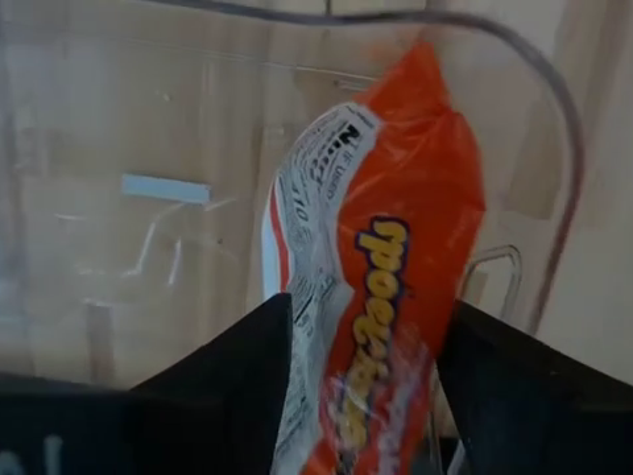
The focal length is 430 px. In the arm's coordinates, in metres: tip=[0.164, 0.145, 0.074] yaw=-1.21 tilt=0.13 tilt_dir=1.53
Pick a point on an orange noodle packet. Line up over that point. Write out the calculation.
Orange noodle packet: at (367, 276)
Where the gripper would land: (370, 315)
Gap right in the image ~ -0.001 m
Gap up in the image ~ 0.017 m
Image right, in the arm's axes = (cos(yaw), sin(yaw)) = (cos(-1.21), sin(-1.21)) = (0.353, -0.936)
Image up, in the arm's axes = (-sin(yaw), cos(yaw)) = (0.936, 0.353)
Move = gap right * image right + gap up * image up = -0.001 * (0.353, -0.936) + 0.017 * (0.936, 0.353) = (0.016, 0.007) m
New position = tip + move = (0.164, 0.145) + (0.016, 0.007) = (0.180, 0.152) m
Distance to move = sqrt(0.016**2 + 0.007**2) = 0.017 m
Already lined up (within 0.02 m)? 0.017 < 0.02, so yes
